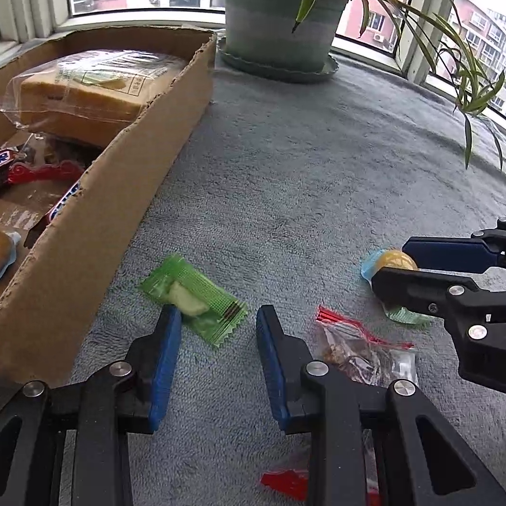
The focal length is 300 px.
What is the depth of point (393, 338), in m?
0.122
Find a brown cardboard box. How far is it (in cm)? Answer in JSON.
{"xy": [23, 333], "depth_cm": 6.8}
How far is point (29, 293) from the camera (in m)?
0.068
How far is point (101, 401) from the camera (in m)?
0.062
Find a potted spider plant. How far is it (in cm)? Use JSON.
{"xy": [281, 24], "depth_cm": 22.5}
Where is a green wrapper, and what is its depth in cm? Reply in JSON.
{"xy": [212, 313], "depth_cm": 12.7}
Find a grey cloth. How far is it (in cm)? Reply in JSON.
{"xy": [289, 181], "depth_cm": 18.1}
